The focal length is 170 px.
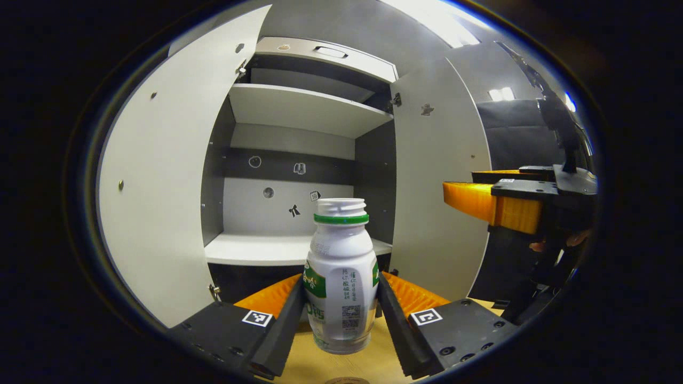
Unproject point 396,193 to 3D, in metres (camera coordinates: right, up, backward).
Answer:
(0.157, 0.003, -0.459)

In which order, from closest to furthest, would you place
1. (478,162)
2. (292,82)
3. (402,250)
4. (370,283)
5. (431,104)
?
(370,283), (478,162), (431,104), (402,250), (292,82)

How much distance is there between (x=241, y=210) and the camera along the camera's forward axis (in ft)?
1.712

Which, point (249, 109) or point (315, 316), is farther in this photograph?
point (249, 109)

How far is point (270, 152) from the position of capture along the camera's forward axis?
1.827 feet

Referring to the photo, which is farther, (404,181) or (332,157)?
(332,157)

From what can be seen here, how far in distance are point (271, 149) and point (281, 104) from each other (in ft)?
0.661

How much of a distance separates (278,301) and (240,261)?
0.870 ft

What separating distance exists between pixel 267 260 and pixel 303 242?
174 mm

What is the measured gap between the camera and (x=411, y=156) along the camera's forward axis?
1.333 feet

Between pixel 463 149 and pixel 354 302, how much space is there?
35.0 cm

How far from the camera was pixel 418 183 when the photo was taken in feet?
1.259

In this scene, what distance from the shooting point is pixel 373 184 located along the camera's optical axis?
56.6cm

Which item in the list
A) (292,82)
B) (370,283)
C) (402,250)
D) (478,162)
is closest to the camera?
(370,283)

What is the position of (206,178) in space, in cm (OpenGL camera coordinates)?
(-30.8, 4.0, -30.6)

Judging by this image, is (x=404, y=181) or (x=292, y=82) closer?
(x=404, y=181)

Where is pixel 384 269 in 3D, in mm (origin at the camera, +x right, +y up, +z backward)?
(137, -258, -461)

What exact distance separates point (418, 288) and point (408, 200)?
343mm

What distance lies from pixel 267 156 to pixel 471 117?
24.27 inches

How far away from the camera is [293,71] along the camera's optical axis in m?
0.422

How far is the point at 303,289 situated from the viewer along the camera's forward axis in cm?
11.2

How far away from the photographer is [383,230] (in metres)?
0.503

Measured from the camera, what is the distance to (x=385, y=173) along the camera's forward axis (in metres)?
0.511
